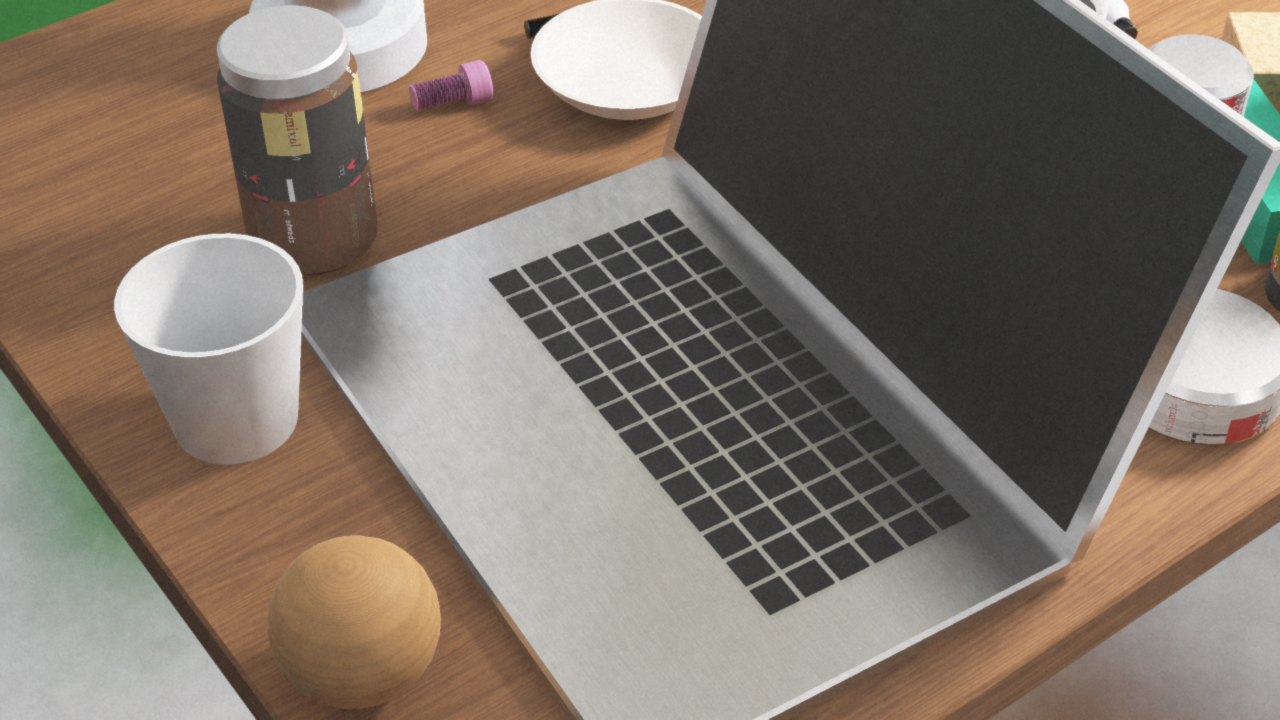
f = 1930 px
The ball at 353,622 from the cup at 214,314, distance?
around 23.2cm
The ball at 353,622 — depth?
around 78.0cm
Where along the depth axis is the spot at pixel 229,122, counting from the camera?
around 97.6cm
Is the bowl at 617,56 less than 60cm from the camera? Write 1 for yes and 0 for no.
0
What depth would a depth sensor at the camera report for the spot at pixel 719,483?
around 90.4cm
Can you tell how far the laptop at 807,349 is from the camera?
around 97.2cm
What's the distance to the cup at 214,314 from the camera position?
around 95.0cm
